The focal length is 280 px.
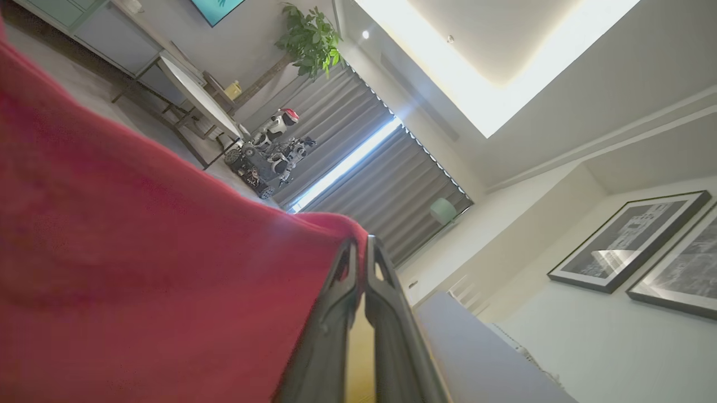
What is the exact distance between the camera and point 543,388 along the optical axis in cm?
59.5

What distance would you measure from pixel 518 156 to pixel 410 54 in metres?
1.634

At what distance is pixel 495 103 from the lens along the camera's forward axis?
9.023ft

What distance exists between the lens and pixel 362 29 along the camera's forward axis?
3.818 meters

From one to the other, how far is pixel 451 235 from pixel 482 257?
110.9 centimetres

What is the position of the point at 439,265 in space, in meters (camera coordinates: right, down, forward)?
(0.649, 0.514, 2.187)

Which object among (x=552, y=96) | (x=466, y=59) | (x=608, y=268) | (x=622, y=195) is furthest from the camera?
(x=466, y=59)

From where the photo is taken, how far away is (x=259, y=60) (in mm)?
3388

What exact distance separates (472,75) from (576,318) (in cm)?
242.6

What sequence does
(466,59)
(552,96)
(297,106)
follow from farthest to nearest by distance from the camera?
(297,106) → (466,59) → (552,96)

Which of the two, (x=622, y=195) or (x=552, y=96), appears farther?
(x=552, y=96)

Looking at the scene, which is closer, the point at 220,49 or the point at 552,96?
the point at 552,96

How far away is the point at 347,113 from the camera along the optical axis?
401.2 cm

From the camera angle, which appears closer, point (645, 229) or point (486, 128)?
point (645, 229)

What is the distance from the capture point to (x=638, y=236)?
1.167 m

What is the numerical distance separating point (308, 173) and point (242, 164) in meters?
0.899

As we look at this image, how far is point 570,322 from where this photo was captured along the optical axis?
3.548ft

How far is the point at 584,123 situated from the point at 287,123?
3.131m

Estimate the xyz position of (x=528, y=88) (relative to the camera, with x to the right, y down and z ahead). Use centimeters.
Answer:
(136.9, -91.0, 227.7)

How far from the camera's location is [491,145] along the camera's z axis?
306.4cm

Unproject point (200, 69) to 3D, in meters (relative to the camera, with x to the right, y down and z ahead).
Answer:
(-1.631, -1.362, 2.942)

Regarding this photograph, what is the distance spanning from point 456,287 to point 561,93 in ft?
5.018

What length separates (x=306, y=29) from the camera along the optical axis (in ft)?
10.436
